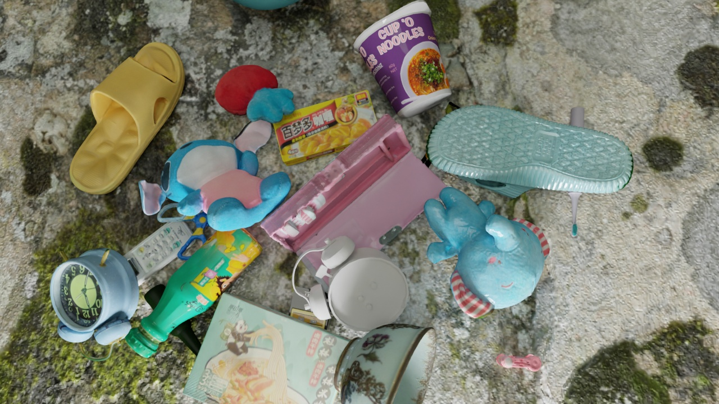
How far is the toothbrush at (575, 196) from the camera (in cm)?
73.2
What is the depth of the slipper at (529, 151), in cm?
72.0
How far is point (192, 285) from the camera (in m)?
0.676
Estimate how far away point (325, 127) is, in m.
0.764
